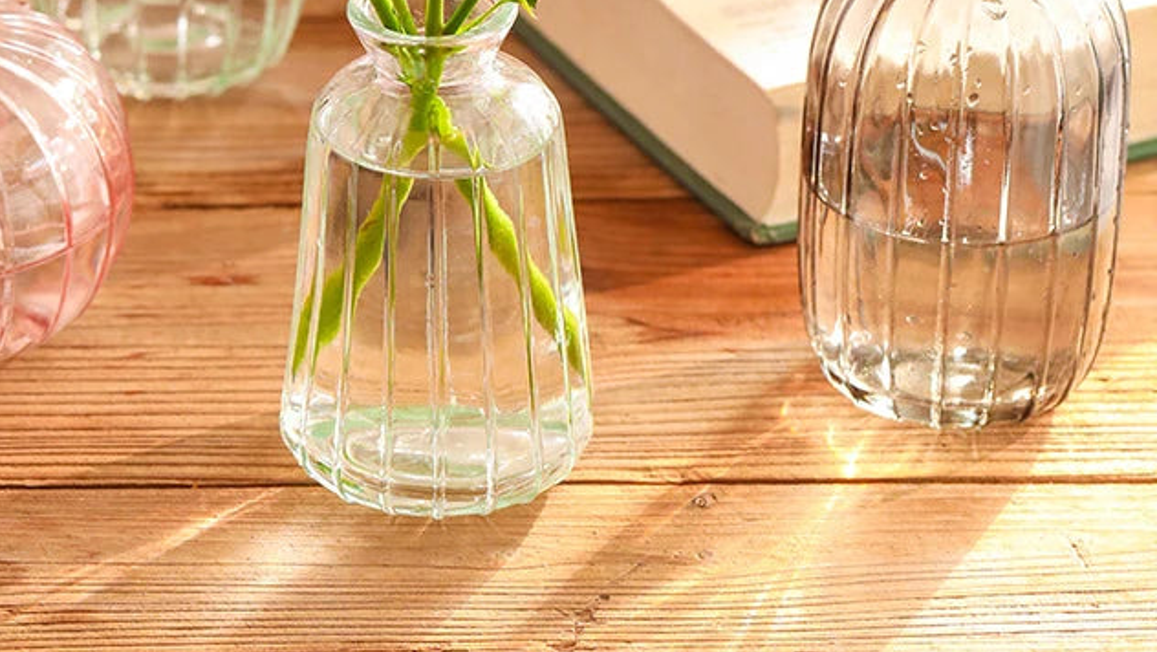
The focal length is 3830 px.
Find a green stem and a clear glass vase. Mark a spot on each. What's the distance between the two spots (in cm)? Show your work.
Green stem: pixel (363, 244), depth: about 77.0 cm
Clear glass vase: pixel (965, 152), depth: about 79.5 cm
Gap in the image plane: about 12.6 cm
Depth gap = 79.5 - 77.0 = 2.5 cm
Distance = sqrt(gap in the image plane^2 + depth gap^2) = sqrt(12.6^2 + 2.5^2) = 12.8 cm
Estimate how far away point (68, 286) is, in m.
0.827
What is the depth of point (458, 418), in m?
0.784
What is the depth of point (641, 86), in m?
0.906
